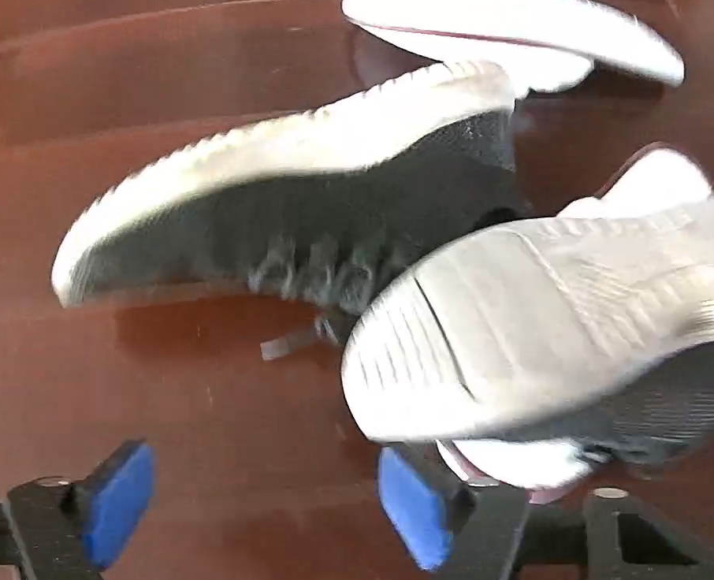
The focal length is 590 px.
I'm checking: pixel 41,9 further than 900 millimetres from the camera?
No.

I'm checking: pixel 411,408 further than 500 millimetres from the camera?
No.

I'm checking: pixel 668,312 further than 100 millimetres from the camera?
Yes.

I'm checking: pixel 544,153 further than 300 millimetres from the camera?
Yes.

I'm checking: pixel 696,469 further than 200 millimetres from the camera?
Yes.

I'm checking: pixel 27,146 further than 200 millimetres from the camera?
Yes.

